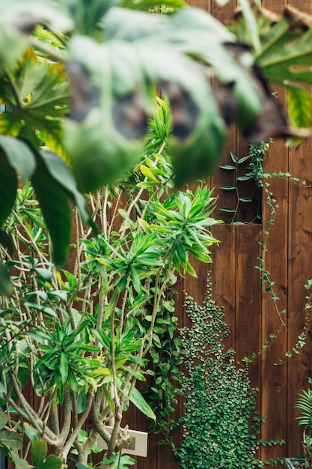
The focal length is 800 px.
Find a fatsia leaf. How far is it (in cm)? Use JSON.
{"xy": [102, 121], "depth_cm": 94.4}
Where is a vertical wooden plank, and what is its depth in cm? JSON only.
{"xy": [270, 312], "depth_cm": 310.4}
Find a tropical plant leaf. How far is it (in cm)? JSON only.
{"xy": [66, 181], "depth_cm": 111.0}
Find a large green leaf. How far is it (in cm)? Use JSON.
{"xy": [54, 210], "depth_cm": 121.0}
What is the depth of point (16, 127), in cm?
126.7
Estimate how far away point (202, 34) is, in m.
1.018
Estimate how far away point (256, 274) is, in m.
3.114
